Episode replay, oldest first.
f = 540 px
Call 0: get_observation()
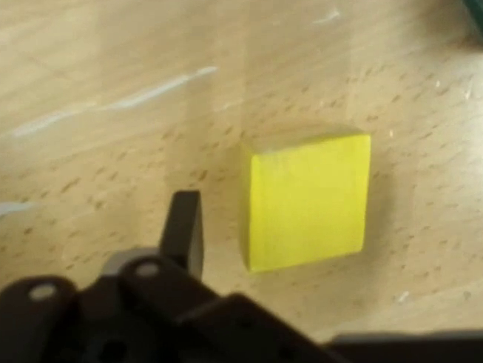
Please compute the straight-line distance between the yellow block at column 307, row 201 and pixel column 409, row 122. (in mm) Around 56 millimeters
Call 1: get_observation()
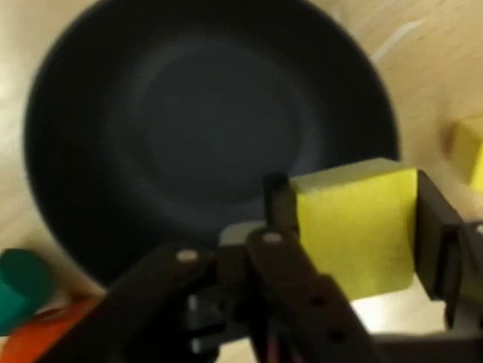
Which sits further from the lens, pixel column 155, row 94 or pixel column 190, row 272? Pixel column 155, row 94
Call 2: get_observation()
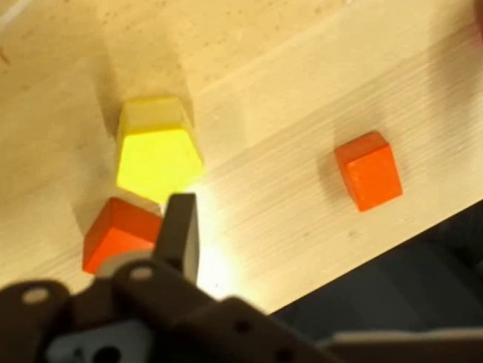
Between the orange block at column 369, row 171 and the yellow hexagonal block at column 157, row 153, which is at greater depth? The orange block
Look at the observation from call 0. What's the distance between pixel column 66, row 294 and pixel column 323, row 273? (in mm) Around 120 millimeters
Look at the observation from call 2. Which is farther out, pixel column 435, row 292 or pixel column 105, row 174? Pixel column 435, row 292
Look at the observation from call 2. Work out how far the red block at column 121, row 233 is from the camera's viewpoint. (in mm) Around 293 millimeters
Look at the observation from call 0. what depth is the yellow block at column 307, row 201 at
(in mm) Around 173 millimeters
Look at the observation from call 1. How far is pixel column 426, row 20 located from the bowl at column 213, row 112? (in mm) Around 127 millimeters
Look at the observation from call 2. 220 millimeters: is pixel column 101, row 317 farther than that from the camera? No
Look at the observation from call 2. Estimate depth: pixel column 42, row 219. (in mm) Around 311 millimeters
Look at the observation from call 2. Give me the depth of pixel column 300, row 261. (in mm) Around 356 millimeters
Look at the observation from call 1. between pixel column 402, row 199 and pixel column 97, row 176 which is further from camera Pixel column 97, row 176
